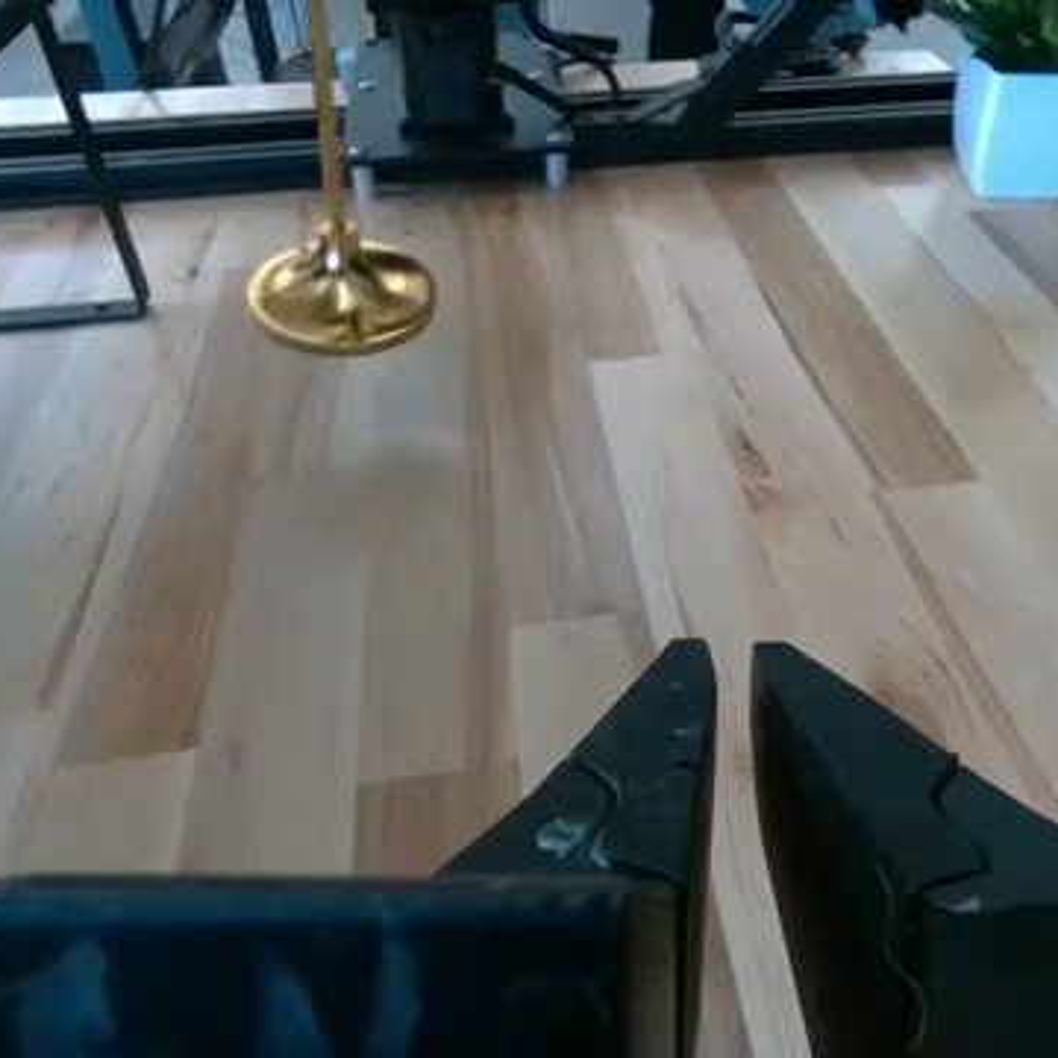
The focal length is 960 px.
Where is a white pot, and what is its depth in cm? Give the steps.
Pixel: (1030, 116)
Edges: (1025, 197), (1040, 75)
Span in the image = sqrt((1040 - 1025)^2 + (197 - 75)^2) = 123 px
Actual span: about 6.5 cm
Distance from the camera = focal length * actual span / span in the image = 960 * 6.5 / 123 = 50.7 cm
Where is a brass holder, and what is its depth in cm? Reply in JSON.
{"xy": [342, 292], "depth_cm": 36.4}
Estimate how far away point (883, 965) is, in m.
0.06
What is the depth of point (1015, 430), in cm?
37.1
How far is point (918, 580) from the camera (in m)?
0.31
